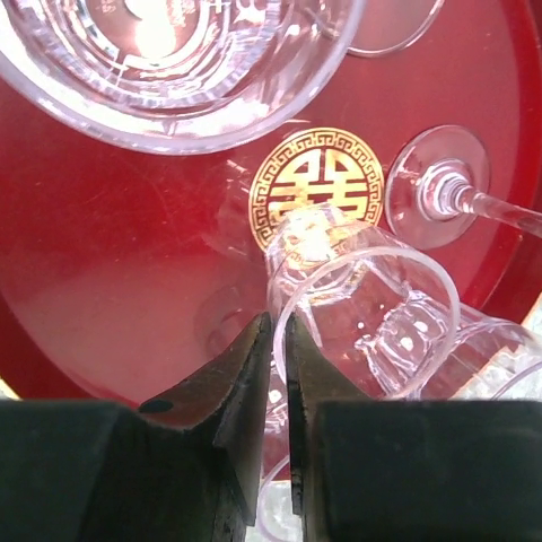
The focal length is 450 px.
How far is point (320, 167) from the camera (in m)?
0.206
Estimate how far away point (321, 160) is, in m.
0.205
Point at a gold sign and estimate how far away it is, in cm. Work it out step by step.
Position in the image: (315, 186)
Opposite edges: (248, 197), (381, 168)
Apparent size = √((381 - 248)² + (197 - 168)²) = 136 px
Real size ≈ 6.7 cm
Distance = focal length · real size / apparent size = 450 · 6.7 / 136 = 22.2 cm
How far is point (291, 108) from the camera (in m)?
0.101
